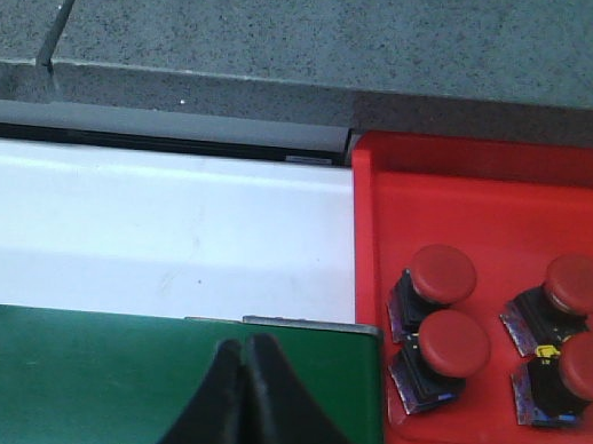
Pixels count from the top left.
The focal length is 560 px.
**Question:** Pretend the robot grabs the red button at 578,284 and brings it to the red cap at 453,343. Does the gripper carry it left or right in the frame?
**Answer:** Left

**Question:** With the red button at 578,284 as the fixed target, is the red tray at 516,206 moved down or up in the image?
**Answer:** Down

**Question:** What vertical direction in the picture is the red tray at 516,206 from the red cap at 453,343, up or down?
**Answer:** Up

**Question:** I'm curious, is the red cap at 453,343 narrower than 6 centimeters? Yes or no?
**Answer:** Yes

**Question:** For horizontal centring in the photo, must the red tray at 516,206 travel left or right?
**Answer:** Left

